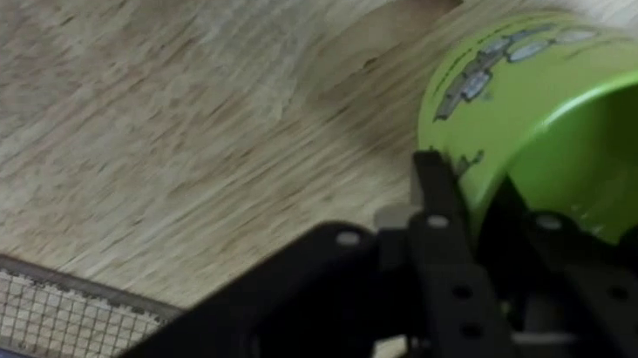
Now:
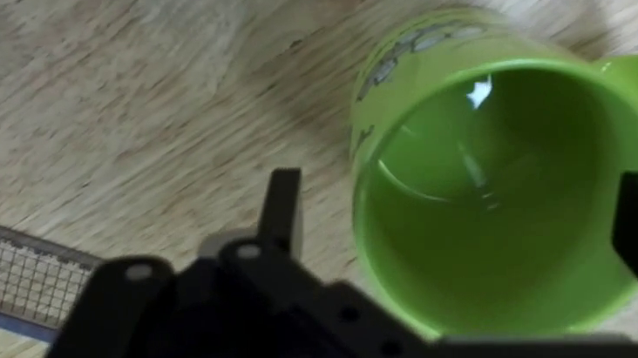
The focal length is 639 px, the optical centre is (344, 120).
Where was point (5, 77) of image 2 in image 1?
[50, 108]
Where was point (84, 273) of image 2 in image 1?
[137, 317]
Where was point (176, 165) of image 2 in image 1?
[237, 198]
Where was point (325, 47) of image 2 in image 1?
[403, 66]
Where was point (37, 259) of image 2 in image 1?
[86, 303]
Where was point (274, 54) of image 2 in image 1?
[346, 75]
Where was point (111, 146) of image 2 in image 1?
[166, 180]
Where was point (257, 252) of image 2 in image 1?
on the gripper
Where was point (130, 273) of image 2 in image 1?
on the gripper
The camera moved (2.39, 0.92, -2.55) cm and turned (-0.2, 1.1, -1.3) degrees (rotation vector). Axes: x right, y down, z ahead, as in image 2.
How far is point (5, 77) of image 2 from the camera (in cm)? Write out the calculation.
In image 1: (50, 108)
Lens distortion: small
With the camera's turn undone = (50, 108) rotated by (0.2, -1.1, 1.3) degrees = (35, 99)
Disparity in x = 35 - 5 = 30 px
Pixels from centre = 35 - 344 = -309 px
Depth = (focal length × move right - pixels from centre × move ahead) / disparity = (639 × 2.39 - (-309) × (-2.55)) / 30 = (1527.21 - 787.95) / 30 = 739.26 / 30 = 24.6 cm
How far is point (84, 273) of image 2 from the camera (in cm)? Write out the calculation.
In image 1: (137, 317)
Lens distortion: small
With the camera's turn undone = (137, 317) rotated by (0.2, -1.1, 1.3) degrees = (119, 311)
Disparity in y = 311 - 273 = 38 px
Pixels from centre = 311 - 120 = 191 px
Depth = (focal length × move down - pixels from centre × move ahead) / disparity = (639 × 0.92 - 191 × (-2.55)) / 38 = (587.88 - (-487.05)) / 38 = 1074.93 / 38 = 28.3 cm
